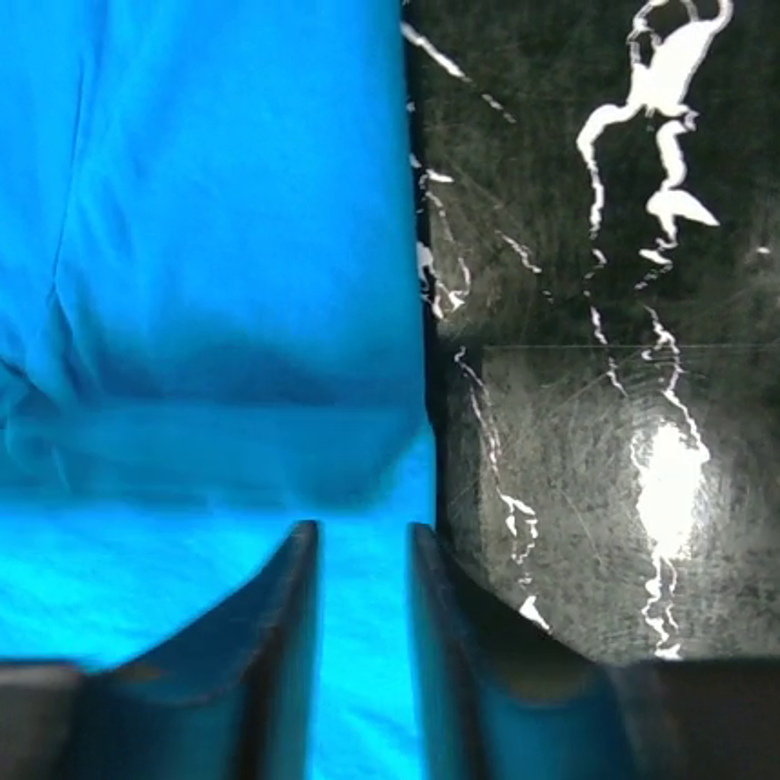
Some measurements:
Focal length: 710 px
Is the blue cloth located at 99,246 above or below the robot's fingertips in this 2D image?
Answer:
above
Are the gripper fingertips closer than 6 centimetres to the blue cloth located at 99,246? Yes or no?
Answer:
no
